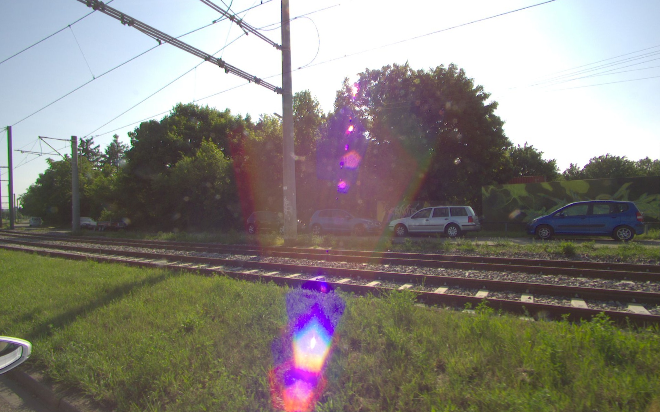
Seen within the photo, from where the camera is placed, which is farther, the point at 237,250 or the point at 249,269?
the point at 237,250

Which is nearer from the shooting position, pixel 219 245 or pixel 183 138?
pixel 219 245

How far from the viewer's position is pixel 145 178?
106 ft

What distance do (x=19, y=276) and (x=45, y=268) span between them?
865 millimetres

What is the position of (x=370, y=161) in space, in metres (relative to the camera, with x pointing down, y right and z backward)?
(-3.46, 2.85, -23.77)

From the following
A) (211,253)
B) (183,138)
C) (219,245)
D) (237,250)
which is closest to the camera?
(211,253)

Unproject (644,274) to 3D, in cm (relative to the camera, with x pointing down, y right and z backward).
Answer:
(107, 559, -600)

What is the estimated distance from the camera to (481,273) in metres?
6.82

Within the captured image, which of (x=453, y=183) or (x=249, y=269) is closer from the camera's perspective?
(x=249, y=269)

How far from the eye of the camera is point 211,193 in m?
26.4

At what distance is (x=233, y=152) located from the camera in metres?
35.3

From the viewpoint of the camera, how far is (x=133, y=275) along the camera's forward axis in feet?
19.4

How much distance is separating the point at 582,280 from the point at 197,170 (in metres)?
25.6

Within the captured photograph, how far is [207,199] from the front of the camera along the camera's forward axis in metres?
26.7

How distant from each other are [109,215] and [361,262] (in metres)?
39.5

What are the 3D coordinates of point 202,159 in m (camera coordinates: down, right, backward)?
(-4.15, -10.38, -27.35)

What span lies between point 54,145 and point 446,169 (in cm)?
3064

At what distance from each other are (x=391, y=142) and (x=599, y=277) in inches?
1005

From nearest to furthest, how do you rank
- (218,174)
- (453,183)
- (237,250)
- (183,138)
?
1. (237,250)
2. (218,174)
3. (453,183)
4. (183,138)

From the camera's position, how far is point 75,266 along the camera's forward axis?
693 cm

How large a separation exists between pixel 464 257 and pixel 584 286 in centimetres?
336

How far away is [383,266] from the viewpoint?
7.88m

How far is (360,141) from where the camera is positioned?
2317cm
